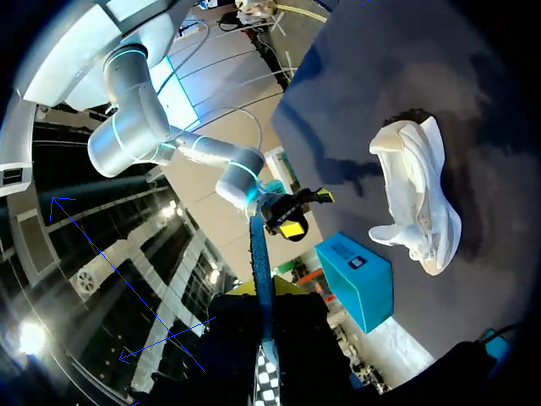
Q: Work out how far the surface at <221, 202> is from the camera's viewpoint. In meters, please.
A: 2.3 meters
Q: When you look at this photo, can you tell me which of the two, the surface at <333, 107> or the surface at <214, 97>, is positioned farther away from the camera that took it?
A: the surface at <214, 97>
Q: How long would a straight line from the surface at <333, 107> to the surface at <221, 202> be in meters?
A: 2.0 meters
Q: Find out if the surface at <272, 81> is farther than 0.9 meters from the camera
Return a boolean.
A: true
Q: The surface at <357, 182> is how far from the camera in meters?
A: 0.5 meters
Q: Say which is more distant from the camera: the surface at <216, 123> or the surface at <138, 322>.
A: the surface at <138, 322>
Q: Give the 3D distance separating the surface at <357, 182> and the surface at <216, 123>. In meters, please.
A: 1.9 meters
